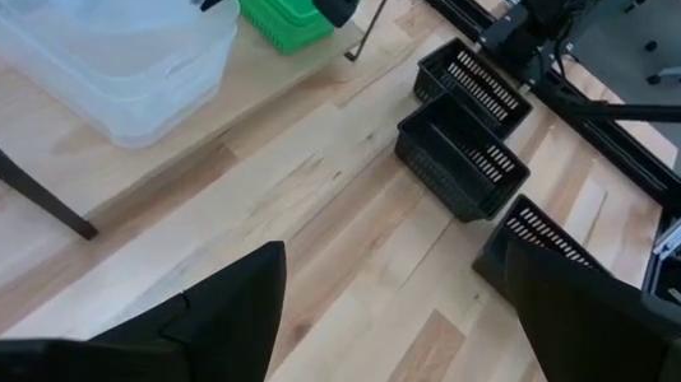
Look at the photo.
In the real scene, point (677, 40) and point (556, 99) are separated by 386.0 centimeters, point to point.
The range from the camera to point (103, 89) is 30.6 centimeters.
Measured in 3D, the distance from point (387, 293) to point (103, 89) is 31.8 centimeters.
The segment joining point (348, 288) and point (352, 359) has a length of 6.9 centimeters.
From the viewpoint of this photo, point (556, 99) is 69.1 centimeters away.
From the viewpoint of this photo, point (352, 359) is 39.7 centimeters away.
Relative to the camera, point (677, 40) sits at a depth of 337.7 centimeters.
